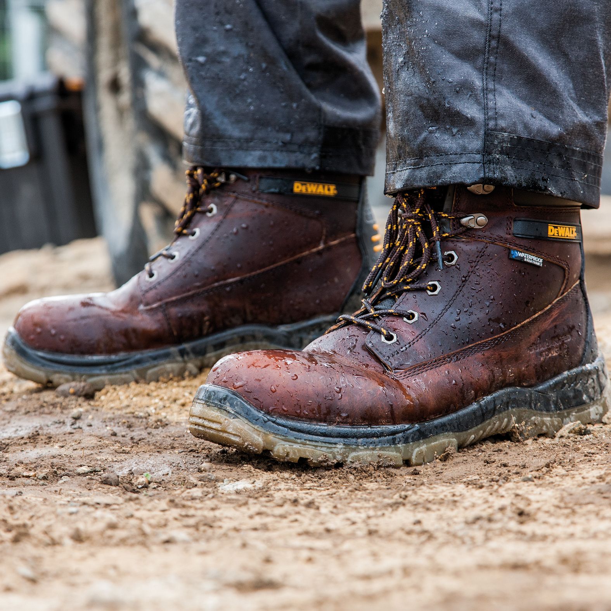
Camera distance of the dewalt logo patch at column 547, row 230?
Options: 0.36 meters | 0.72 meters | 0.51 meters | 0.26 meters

0.72 meters

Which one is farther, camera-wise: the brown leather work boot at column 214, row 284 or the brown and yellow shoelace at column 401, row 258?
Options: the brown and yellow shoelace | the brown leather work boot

the brown leather work boot

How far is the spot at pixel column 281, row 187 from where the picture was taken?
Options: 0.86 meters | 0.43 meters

0.86 meters

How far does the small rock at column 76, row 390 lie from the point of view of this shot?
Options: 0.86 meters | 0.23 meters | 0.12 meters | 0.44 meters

0.86 meters

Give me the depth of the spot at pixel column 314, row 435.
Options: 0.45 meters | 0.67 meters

0.67 meters

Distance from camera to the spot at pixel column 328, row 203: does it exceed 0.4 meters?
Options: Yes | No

Yes

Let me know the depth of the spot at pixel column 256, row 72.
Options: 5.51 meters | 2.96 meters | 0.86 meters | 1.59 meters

0.86 meters

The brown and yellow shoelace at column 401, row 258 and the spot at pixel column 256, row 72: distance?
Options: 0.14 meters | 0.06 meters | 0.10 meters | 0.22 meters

0.22 meters

